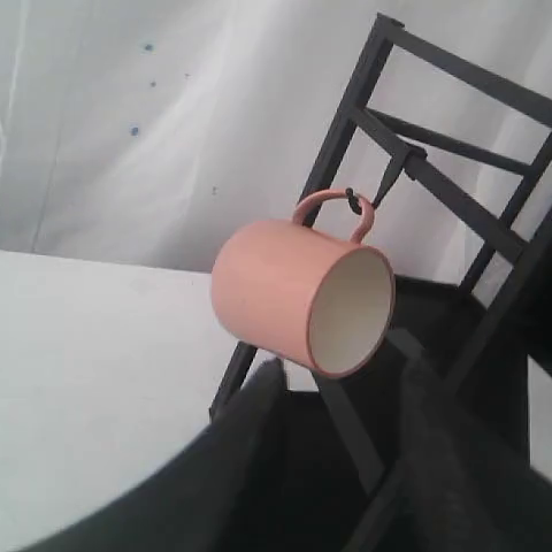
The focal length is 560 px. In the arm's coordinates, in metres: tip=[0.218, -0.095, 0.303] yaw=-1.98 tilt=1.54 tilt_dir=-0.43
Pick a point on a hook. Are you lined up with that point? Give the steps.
Hook: pixel (353, 197)
Where the gripper would land if lowered vertically: below the image
Gap right in the image: about 0.018 m
Gap up in the image: about 0.237 m
Image right, in the arm's axes = (cos(yaw), sin(yaw)) = (cos(-1.98), sin(-1.98)) = (-0.398, -0.917)
Image up, in the arm's axes = (-sin(yaw), cos(yaw)) = (0.917, -0.398)
Move = gap right * image right + gap up * image up = 0.018 * (-0.398, -0.917) + 0.237 * (0.917, -0.398) = (0.210, -0.111) m
Goal = tip + move = (0.218, -0.095) + (0.210, -0.111) = (0.428, -0.206) m
Distance to move = sqrt(0.210^2 + (-0.111)^2) = 0.238 m
Lined up (within 0.02 m)? 0.238 >= 0.02, so no
